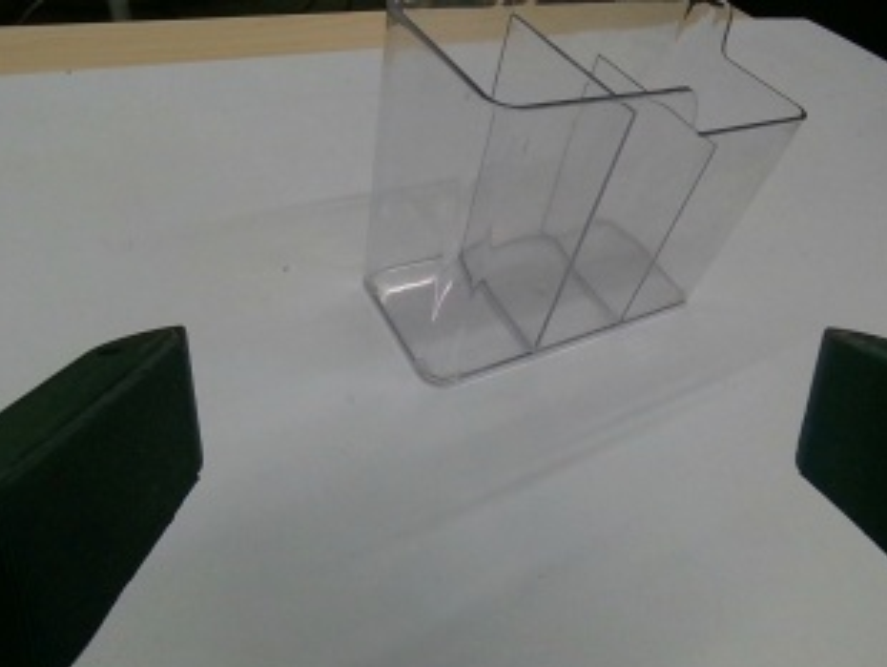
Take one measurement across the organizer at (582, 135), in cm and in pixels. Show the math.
Real size ≈ 12.9 cm
Edges: (376, 191), (753, 191)
Size in the image = 753 − 376 = 377 px
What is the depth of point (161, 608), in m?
0.15
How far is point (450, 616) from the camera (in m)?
0.16
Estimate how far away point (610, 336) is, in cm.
24.0
